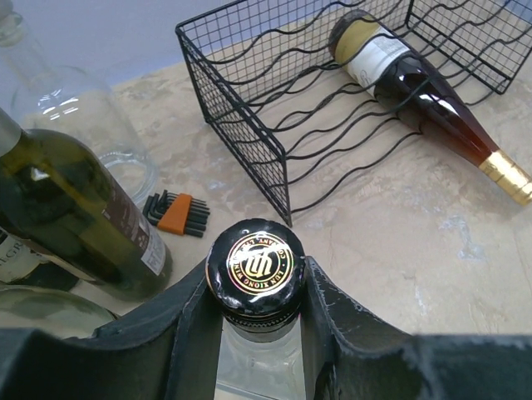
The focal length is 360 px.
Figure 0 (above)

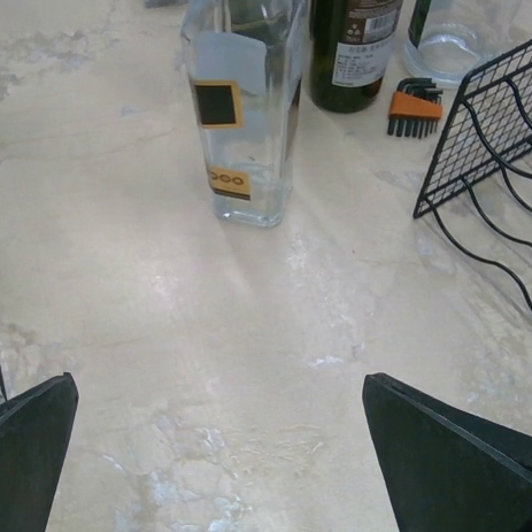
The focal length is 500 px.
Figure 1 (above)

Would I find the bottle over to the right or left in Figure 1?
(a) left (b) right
b
